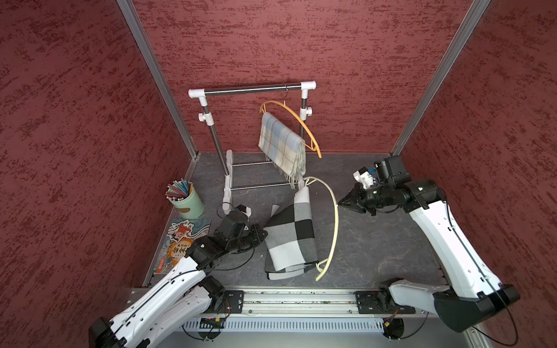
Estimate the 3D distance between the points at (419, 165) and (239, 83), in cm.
95.4
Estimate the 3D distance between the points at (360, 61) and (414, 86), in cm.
30.3
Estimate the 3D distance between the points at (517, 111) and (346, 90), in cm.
56.7
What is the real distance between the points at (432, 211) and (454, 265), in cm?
10.8
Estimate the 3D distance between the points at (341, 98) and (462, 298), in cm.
83.7
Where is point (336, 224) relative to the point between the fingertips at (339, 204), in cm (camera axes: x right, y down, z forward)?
-1.8, 6.2, -2.8
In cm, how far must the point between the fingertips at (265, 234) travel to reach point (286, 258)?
11.2
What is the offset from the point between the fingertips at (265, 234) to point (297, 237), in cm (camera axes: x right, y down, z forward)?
11.4, 0.2, -3.3
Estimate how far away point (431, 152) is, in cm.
96.8
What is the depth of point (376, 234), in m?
0.926
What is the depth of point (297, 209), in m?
0.791
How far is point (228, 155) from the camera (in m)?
1.189
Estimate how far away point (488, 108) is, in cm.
69.9
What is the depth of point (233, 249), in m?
0.603
